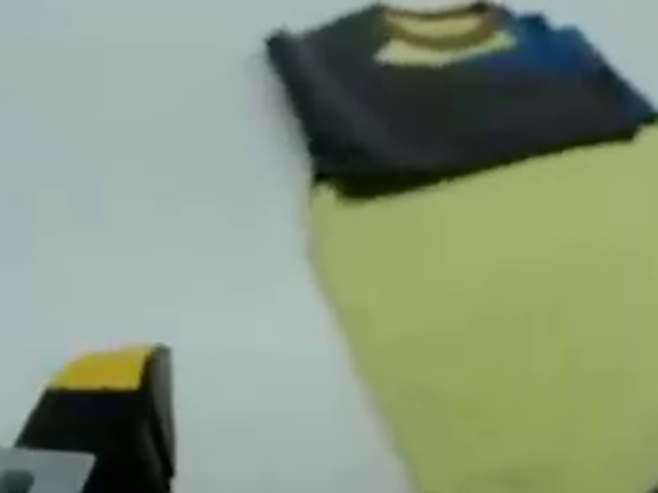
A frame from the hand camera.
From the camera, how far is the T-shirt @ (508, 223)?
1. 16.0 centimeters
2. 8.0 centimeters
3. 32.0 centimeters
3. 32.0 centimeters
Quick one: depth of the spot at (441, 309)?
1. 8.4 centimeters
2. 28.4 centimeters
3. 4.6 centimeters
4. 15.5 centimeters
2. 28.4 centimeters
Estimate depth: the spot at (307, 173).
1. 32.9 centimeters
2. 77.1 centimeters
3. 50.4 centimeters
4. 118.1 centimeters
1. 32.9 centimeters
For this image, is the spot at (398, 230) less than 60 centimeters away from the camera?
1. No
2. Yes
2. Yes
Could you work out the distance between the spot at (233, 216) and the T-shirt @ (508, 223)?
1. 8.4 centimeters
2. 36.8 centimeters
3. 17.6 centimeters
3. 17.6 centimeters
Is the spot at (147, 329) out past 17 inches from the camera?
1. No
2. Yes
1. No
